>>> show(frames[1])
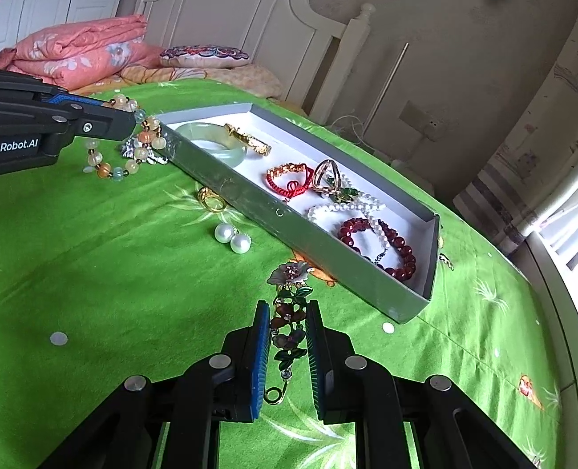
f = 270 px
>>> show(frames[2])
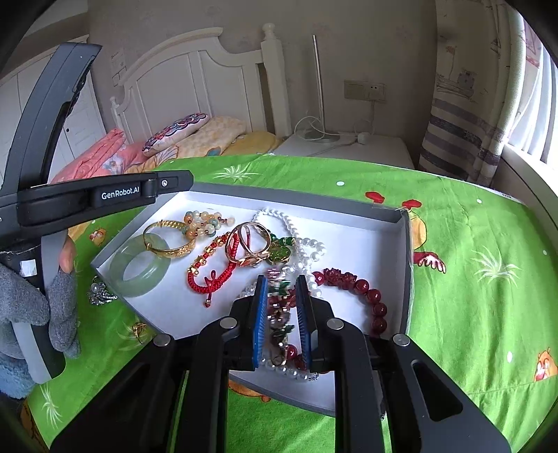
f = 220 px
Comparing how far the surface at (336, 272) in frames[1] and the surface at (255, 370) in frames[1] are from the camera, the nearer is the surface at (255, 370) in frames[1].
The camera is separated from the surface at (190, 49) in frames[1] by 0.811 m.
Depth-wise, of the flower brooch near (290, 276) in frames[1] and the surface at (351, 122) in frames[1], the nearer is the flower brooch near (290, 276) in frames[1].
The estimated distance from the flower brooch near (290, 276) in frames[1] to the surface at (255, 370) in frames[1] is 0.061 m.
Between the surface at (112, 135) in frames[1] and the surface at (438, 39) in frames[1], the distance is 1.133 m.
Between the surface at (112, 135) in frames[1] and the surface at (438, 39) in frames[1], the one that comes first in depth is the surface at (112, 135) in frames[1].
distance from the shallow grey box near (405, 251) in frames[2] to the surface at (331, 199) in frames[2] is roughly 0.084 m
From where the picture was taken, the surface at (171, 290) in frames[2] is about 0.172 m away.
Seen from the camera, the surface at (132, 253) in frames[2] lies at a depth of 0.202 m.
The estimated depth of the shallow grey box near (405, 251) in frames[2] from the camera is 0.147 m.
